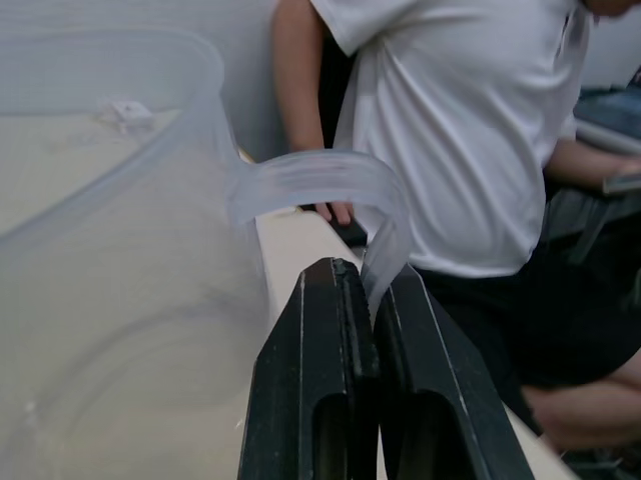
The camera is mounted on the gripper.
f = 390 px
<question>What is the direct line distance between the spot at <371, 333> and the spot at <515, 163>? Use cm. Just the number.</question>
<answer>65.0</answer>
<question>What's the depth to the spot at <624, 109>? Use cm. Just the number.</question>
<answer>91.0</answer>
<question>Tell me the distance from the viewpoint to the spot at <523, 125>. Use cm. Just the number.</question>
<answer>60.1</answer>
